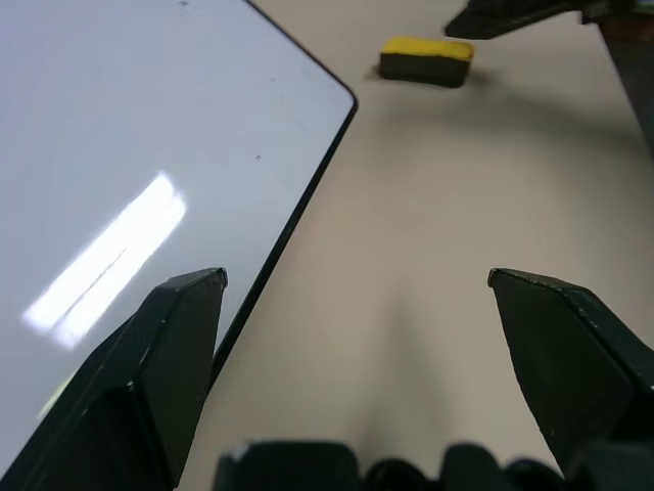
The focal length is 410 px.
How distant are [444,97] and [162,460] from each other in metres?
0.300

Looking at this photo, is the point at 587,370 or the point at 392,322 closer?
the point at 587,370

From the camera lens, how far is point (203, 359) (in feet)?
0.271

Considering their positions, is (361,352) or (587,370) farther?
(361,352)

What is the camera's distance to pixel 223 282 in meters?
0.102

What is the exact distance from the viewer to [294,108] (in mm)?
221

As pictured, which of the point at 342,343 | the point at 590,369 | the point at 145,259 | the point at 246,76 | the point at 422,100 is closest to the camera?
the point at 590,369

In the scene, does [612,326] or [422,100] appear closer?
[612,326]

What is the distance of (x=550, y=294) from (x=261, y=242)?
0.117 metres

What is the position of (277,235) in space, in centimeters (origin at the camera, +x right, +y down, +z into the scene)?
(-2.2, -0.5, 17.6)

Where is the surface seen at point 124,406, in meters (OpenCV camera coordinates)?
(-0.030, 0.023, 0.058)

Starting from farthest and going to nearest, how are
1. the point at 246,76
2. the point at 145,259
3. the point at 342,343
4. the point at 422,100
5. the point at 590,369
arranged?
1. the point at 422,100
2. the point at 246,76
3. the point at 342,343
4. the point at 145,259
5. the point at 590,369

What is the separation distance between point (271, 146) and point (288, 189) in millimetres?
25

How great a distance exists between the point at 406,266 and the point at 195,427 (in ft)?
0.445

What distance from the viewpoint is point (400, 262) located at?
196 mm

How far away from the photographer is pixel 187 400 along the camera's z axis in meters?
0.073

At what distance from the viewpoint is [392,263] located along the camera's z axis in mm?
196

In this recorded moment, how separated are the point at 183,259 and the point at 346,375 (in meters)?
0.078

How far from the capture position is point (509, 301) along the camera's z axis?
9.5 cm

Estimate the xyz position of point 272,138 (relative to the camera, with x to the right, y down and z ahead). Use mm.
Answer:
(-28, -55, 202)

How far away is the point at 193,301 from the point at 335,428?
0.309ft

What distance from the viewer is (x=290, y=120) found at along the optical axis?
21.5 cm

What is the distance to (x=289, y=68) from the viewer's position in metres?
0.235
